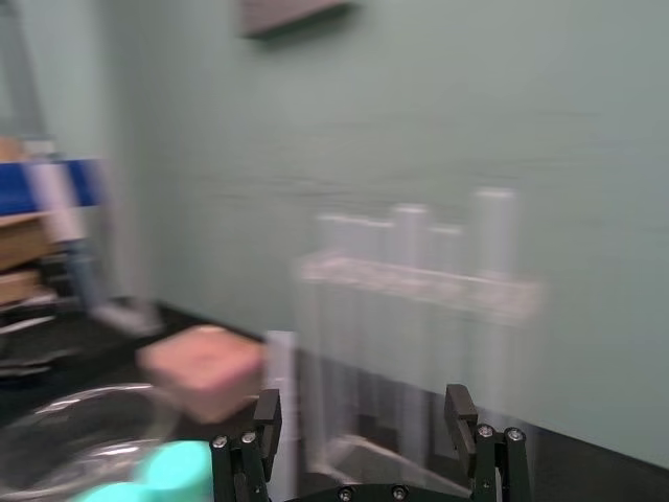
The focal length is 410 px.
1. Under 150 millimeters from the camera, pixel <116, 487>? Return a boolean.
false
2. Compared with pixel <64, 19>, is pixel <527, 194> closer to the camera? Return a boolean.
true
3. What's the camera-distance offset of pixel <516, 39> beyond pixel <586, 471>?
216 millimeters
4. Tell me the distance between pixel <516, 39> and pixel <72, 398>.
632 millimeters
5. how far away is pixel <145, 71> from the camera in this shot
1075 millimeters
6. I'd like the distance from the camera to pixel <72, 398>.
272 millimeters
